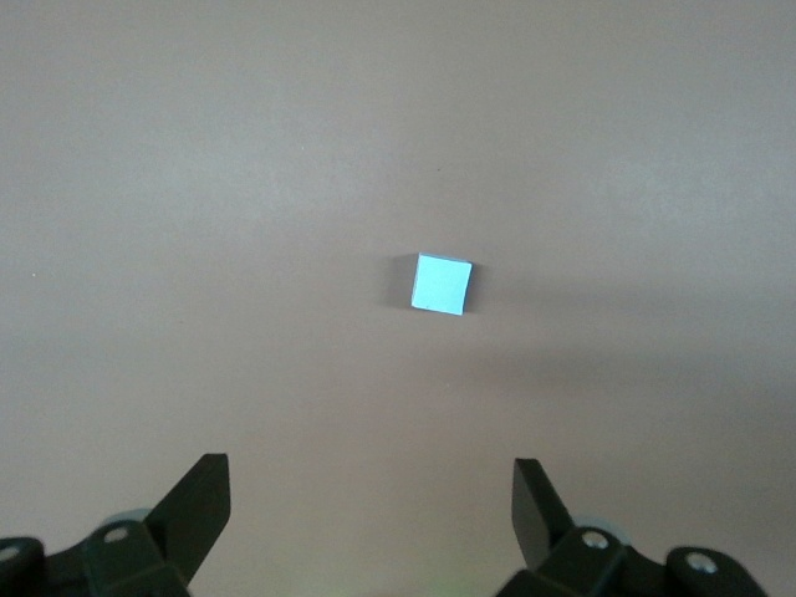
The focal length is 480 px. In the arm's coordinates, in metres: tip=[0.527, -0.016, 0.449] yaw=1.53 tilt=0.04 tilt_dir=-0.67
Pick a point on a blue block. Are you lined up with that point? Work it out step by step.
Blue block: at (443, 276)
Where the gripper would land: (401, 311)
Offset right in the picture ≈ 0.049 m
Offset up in the picture ≈ 0.047 m
Picture right, in the arm's axes = (cos(yaw), sin(yaw)) = (cos(1.53), sin(1.53)) = (0.041, 0.999)
Picture up, in the arm's axes = (-sin(yaw), cos(yaw)) = (-0.999, 0.041)
Move = offset right × picture right + offset up × picture up = 0.049 × (0.041, 0.999) + 0.047 × (-0.999, 0.041) = (-0.045, 0.051) m
Target = tip + move = (0.527, -0.016) + (-0.045, 0.051) = (0.482, 0.035) m
Length of the move = √((-0.045)² + 0.051²) = 0.068 m
Lined up (within 0.02 m)? 0.068 ≥ 0.02, so no
